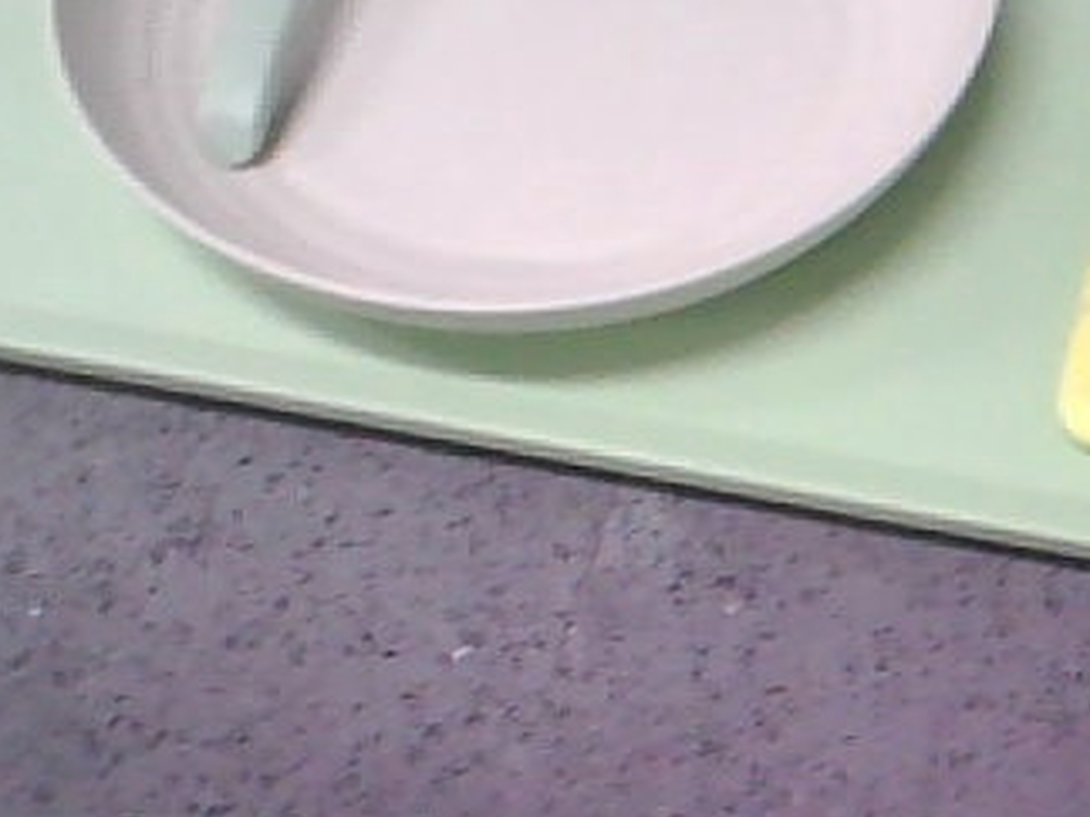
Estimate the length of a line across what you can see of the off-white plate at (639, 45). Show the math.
Real size ~ 20.7 cm
Edges: (65, 69), (973, 69)
Apparent size = 973 - 65 = 908 px
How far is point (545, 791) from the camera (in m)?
0.325
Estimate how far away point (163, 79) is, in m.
0.407
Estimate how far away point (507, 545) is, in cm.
35.2
